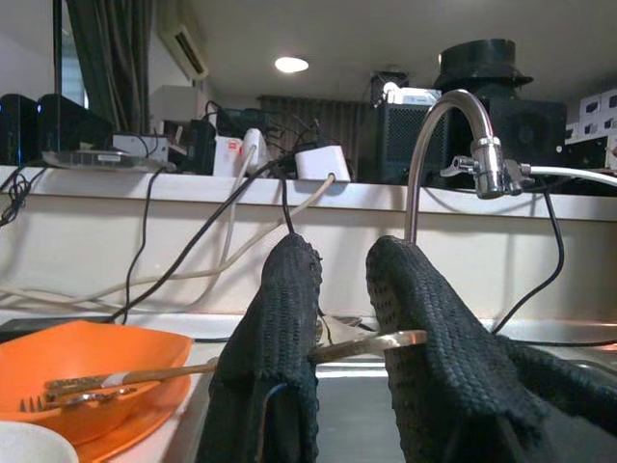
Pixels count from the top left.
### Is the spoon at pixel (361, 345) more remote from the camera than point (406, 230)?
No

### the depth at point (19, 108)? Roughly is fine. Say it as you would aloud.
Fifty-eight centimetres

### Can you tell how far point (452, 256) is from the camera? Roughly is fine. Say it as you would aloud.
Fifty-nine centimetres

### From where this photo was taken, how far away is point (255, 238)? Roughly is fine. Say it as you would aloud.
Fifty-two centimetres

